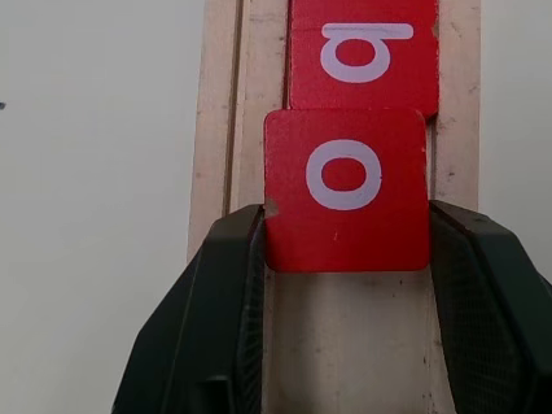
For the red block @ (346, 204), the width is 0.03 m.
